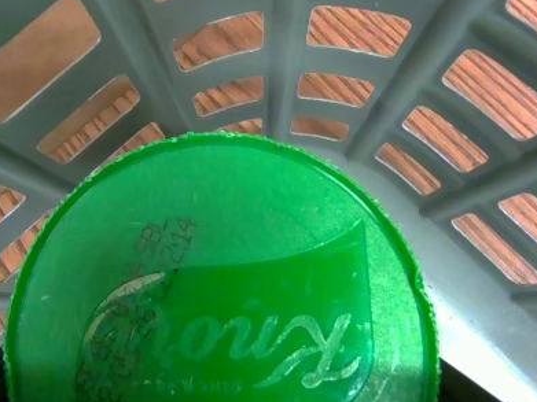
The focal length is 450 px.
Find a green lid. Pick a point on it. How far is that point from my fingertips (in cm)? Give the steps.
Where the fingertips would meet: at (214, 351), depth ≈ 9.5 cm
Green lid: at (217, 287), depth ≈ 6.5 cm
Ahead = object depth - fingertip depth = 6.5 - 9.5 = -3.0 cm
Right of the fingertips ≈ 0.1 cm
Down from the fingertips ≈ -2.0 cm
Straight-line distance = sqrt(ahead^2 + right^2 + down^2) = sqrt((-3.0)^2 + 0.1^2 + (-2.0)^2) = 3.6 cm
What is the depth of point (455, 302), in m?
0.138
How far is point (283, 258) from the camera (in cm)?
6.6
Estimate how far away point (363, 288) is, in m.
0.065
